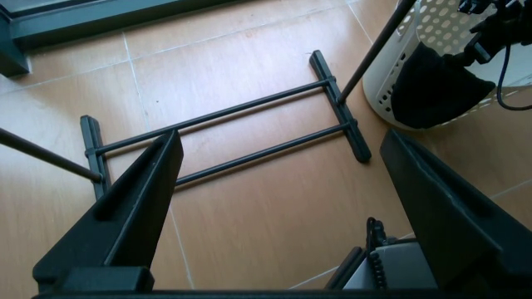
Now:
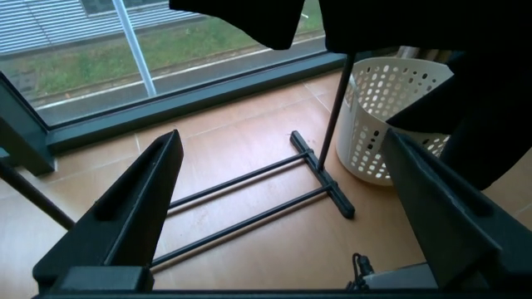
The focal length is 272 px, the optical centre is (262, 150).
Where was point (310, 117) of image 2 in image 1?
[337, 31]
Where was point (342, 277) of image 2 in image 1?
[348, 227]
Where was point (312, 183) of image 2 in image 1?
[328, 117]
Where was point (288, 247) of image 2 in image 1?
[294, 188]
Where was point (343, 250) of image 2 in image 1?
[351, 196]
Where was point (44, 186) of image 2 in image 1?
[20, 89]
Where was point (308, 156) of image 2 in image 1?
[329, 85]
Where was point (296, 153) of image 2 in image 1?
[315, 79]
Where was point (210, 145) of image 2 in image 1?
[214, 57]
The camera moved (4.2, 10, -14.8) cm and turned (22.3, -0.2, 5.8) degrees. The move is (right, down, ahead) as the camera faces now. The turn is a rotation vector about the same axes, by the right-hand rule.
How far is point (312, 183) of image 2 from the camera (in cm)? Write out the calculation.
Match in image 1: (328, 117)
Lens distortion: small
Corrected for the turn = (328, 117) rotated by (-22.3, 0.2, -5.8) degrees = (332, 218)
Parallax in y = 218 - 183 = 35 px
Pixels from centre = 218 - 150 = 68 px
Depth = (focal length * move down - pixels from centre * move ahead) / parallax = (272 * 10 - 68 * (-14.8)) / 35 = (2720 - (-1006.4)) / 35 = 3726.4 / 35 = 106.5 cm
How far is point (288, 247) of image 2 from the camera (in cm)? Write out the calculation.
Match in image 1: (294, 188)
Lens distortion: small
Corrected for the turn = (294, 188) rotated by (-22.3, 0.2, -5.8) degrees = (310, 304)
Parallax in y = 304 - 247 = 57 px
Pixels from centre = 304 - 150 = 154 px
Depth = (focal length * move down - pixels from centre * move ahead) / parallax = (272 * 10 - 154 * (-14.8)) / 57 = (2720 - (-2279.2)) / 57 = 4999.2 / 57 = 87.7 cm
